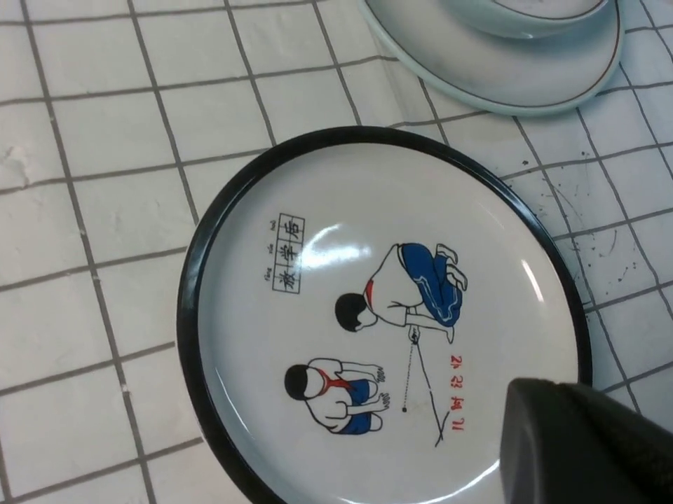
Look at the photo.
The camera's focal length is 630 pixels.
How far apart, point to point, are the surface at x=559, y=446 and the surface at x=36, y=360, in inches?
8.2 in

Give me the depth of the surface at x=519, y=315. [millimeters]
309 mm

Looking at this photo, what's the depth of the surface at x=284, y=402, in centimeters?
26.0 cm

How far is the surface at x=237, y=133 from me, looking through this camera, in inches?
11.8 in

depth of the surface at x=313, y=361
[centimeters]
27.1 cm

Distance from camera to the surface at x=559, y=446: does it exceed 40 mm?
Yep

